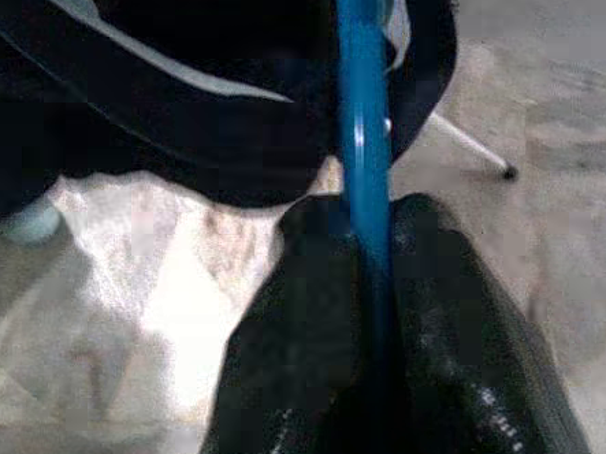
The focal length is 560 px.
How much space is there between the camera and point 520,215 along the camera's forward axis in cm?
97.4

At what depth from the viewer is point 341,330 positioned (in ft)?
0.202

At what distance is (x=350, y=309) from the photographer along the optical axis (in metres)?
0.064

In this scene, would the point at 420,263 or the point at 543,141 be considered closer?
the point at 420,263

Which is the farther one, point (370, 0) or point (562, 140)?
point (562, 140)

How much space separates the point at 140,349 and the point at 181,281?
12.5cm

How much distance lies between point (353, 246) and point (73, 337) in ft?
3.006

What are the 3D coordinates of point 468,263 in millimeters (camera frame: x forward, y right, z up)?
(69, 21, -5)

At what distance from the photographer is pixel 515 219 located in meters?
0.971

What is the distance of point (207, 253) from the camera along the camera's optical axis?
973mm

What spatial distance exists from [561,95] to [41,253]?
3.518 feet

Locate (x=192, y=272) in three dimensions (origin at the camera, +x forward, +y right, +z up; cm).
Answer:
(95.3, -18.3, -7.7)

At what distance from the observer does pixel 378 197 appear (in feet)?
0.277

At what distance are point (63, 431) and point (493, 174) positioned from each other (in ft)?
2.722

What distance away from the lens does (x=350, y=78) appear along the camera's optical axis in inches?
3.80

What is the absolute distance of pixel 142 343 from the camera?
0.886 meters

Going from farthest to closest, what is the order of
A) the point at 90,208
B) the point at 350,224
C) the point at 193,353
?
the point at 90,208
the point at 193,353
the point at 350,224

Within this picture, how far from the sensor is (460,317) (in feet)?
0.197

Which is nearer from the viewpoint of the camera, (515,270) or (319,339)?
(319,339)

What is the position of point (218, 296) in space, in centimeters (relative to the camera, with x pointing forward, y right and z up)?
(92.4, -13.6, -11.2)

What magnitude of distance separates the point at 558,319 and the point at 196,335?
57.2cm

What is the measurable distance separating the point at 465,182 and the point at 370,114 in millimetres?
984

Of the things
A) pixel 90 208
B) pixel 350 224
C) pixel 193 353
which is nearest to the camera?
pixel 350 224
